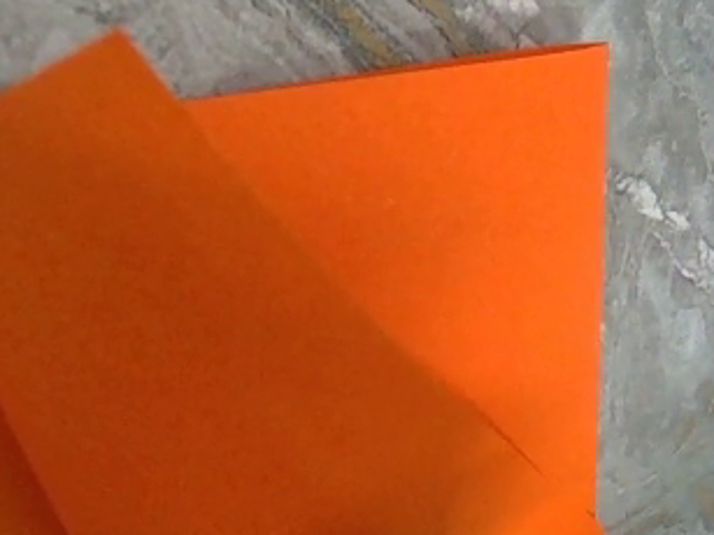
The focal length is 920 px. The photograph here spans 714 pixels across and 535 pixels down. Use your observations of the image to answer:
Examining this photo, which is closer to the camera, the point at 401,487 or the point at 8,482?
the point at 8,482

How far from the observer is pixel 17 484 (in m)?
0.066

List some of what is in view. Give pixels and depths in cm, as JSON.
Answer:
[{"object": "paper", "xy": [250, 336], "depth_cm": 7.4}]

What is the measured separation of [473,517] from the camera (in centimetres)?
9.6

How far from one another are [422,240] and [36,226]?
0.035m

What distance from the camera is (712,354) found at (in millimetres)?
128

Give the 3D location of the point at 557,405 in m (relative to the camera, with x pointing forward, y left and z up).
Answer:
(0.102, -0.023, -0.016)

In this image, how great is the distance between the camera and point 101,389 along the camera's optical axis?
0.222ft

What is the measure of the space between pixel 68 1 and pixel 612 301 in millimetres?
72

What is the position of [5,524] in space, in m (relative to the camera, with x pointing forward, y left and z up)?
(0.066, 0.025, -0.018)

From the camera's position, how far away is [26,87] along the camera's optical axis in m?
0.062

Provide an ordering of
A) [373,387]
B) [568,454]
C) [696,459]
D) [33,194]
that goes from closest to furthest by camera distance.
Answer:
[33,194]
[373,387]
[568,454]
[696,459]

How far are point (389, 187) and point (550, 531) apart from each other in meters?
0.050

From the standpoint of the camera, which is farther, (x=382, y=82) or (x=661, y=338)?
(x=661, y=338)

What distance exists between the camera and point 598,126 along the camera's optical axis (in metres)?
0.096

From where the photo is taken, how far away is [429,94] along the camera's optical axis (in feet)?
0.265

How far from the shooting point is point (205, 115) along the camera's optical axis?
6.9 cm
